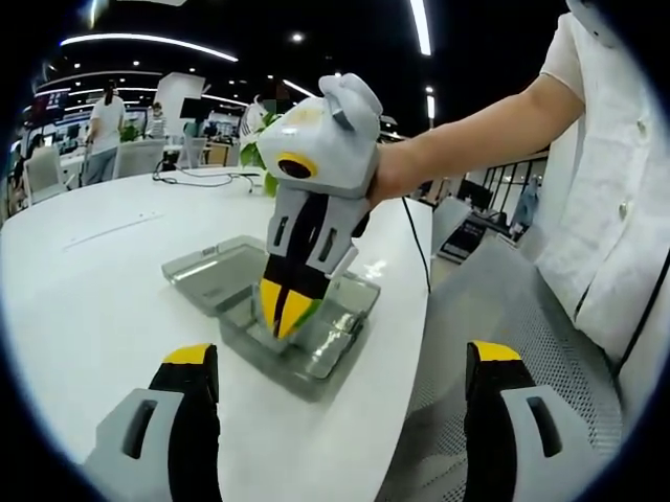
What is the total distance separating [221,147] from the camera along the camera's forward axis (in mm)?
3856

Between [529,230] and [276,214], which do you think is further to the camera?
[529,230]

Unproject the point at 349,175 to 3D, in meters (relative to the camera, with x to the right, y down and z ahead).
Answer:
(0.006, -0.048, 0.137)

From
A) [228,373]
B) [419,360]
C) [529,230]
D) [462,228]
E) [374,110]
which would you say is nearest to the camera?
[374,110]

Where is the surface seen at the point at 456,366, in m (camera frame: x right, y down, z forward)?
(0.135, 0.134, 0.201)

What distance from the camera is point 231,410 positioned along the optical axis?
0.128 m

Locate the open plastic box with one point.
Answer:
[326,364]

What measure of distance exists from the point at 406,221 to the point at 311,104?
2.808 ft

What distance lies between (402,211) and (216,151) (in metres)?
4.475

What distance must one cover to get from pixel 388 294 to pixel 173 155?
3.239m

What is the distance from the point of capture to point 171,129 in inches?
119.44

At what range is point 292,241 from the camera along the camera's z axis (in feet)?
0.579

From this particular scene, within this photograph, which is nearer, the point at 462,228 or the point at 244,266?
the point at 244,266

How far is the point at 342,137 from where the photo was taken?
120 mm

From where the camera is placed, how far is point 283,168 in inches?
5.35

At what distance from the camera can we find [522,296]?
0.190 meters

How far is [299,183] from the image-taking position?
0.165 m

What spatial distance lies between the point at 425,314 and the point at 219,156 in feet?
16.289
